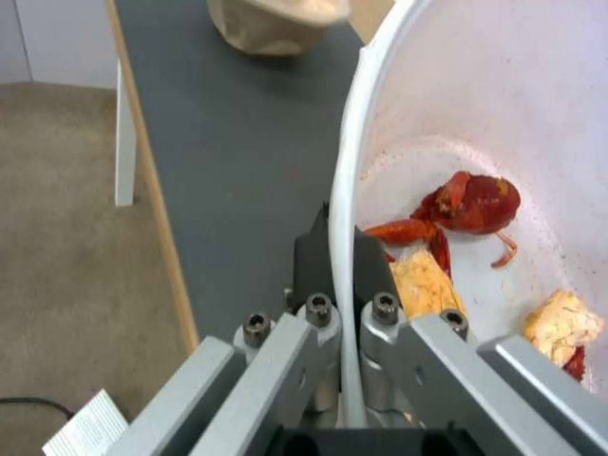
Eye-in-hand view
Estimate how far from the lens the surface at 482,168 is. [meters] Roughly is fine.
~0.20 m.
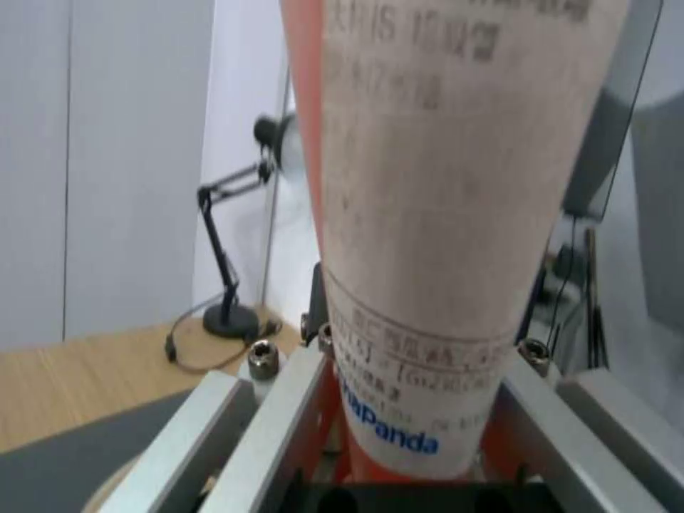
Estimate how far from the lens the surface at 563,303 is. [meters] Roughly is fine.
~1.71 m.
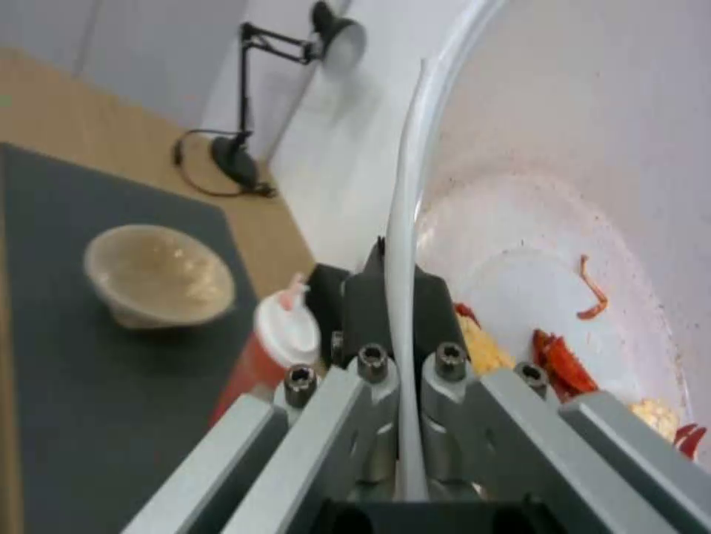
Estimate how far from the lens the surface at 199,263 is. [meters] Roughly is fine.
~0.60 m.
